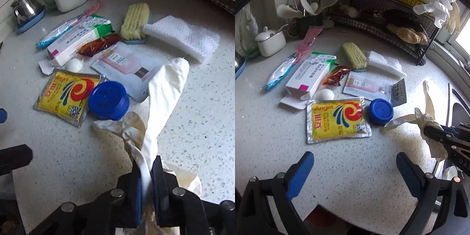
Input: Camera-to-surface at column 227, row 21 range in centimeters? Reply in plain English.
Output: From where the picture was taken, the surface at column 227, row 21 is about 19.0 cm away.
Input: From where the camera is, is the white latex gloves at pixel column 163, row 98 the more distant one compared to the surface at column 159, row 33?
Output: No
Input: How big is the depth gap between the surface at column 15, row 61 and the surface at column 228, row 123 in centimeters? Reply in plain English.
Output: Relative to the surface at column 228, row 123, the surface at column 15, row 61 is further back by 18.5 cm.
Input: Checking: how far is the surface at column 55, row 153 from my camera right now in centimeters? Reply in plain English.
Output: The surface at column 55, row 153 is at a depth of 17.5 cm.
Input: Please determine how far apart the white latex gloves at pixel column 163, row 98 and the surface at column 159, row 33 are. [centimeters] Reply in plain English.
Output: The 3D distance between the white latex gloves at pixel column 163, row 98 and the surface at column 159, row 33 comes to 12.3 cm.
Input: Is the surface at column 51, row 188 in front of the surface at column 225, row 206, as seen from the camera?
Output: No
